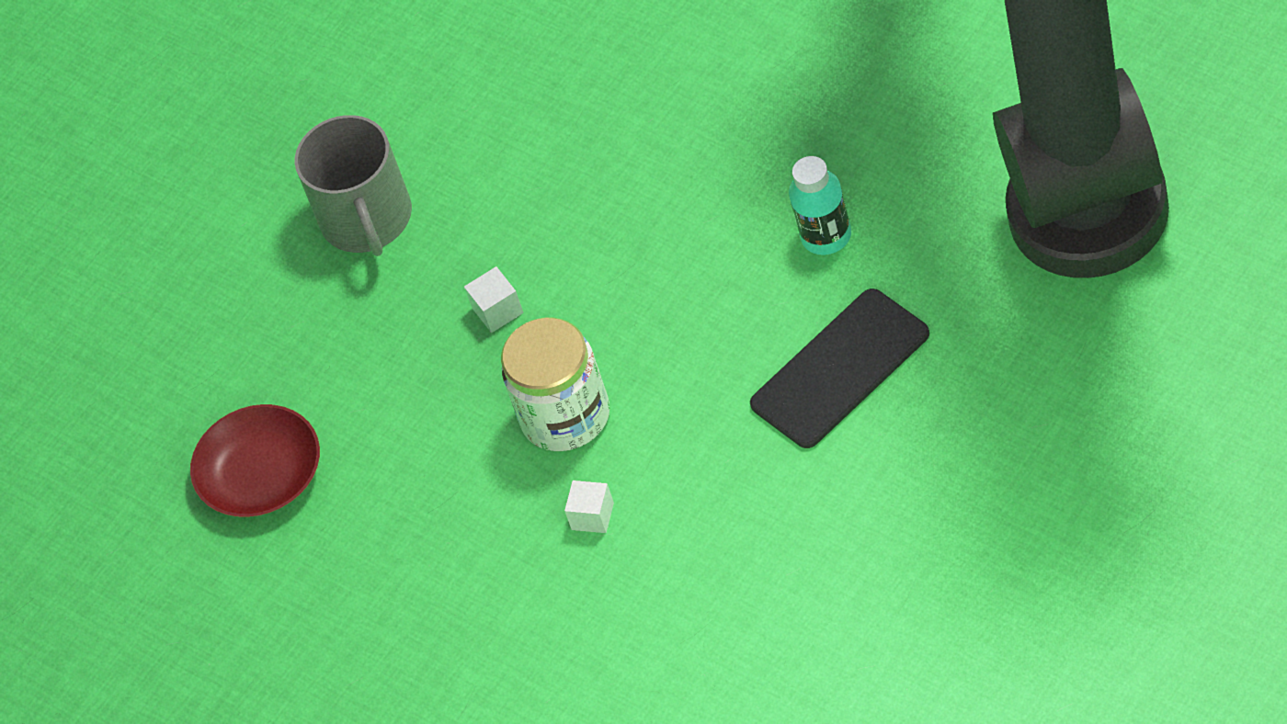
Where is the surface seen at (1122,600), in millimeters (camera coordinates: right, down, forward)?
(397, 197, 3885)

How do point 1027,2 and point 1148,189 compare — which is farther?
point 1148,189

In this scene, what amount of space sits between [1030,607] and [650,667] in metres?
0.321

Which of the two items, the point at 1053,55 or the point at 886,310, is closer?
the point at 1053,55

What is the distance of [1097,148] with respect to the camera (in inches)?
156.03

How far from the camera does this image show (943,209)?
13.588 feet

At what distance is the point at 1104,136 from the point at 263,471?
2.597 ft

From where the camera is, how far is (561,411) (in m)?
4.015

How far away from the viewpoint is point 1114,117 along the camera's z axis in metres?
3.953

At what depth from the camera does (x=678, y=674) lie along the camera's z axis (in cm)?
392.3

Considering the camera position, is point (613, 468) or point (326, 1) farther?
point (326, 1)

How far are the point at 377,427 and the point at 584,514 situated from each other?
0.765ft

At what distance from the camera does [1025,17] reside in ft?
12.449

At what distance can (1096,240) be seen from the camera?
405.0 centimetres

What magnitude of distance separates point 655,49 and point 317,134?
12.91 inches

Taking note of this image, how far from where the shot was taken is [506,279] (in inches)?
164.79

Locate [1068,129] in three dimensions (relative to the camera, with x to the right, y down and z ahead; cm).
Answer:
(35.6, -19.5, 392.7)
